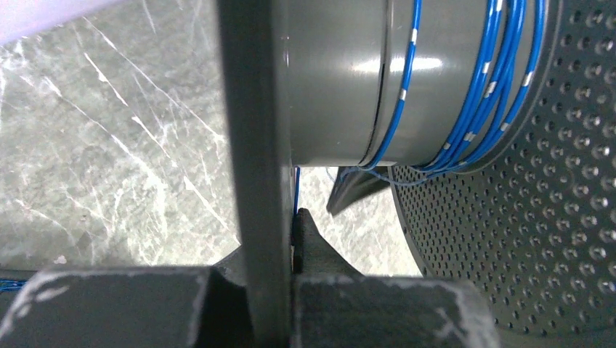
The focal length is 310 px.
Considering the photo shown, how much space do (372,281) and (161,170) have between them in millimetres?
474

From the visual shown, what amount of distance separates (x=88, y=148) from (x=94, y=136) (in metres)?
0.019

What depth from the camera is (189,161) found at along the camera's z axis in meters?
0.472

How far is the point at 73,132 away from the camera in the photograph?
1.368 feet

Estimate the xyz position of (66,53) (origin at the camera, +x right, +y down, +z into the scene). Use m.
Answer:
(-0.335, -0.171, 0.432)

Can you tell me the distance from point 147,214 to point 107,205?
0.050 meters

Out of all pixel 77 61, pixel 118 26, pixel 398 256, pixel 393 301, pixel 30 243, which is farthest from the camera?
pixel 398 256

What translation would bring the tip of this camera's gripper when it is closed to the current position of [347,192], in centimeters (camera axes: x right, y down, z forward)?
(4.9, 0.0, 18.9)

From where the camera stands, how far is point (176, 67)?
1.610ft

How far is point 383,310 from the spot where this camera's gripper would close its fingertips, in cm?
11.8

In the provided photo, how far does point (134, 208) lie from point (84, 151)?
10.0cm

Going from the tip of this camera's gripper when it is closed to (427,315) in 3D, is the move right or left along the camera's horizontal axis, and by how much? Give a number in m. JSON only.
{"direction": "right", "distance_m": 0.018}

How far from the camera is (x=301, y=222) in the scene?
0.118 metres

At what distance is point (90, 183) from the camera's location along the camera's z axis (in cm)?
41.4

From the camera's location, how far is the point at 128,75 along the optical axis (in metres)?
0.460

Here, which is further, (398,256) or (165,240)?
(398,256)

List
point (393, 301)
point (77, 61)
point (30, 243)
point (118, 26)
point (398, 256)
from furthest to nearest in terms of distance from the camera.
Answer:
point (398, 256)
point (118, 26)
point (77, 61)
point (30, 243)
point (393, 301)

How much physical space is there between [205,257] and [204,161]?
0.143 metres

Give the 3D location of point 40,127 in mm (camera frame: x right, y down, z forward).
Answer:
(-347, -64, 403)

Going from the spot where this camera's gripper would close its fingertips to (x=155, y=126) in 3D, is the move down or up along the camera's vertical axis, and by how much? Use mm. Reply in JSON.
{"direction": "up", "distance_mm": 91}

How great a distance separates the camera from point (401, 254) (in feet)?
1.962

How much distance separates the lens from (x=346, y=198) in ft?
1.122

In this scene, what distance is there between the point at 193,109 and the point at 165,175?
112 mm

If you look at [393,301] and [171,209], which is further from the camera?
[171,209]

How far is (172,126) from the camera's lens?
0.471 m

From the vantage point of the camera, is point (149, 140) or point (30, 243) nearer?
point (30, 243)

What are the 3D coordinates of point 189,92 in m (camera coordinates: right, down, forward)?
(-0.186, -0.132, 0.492)
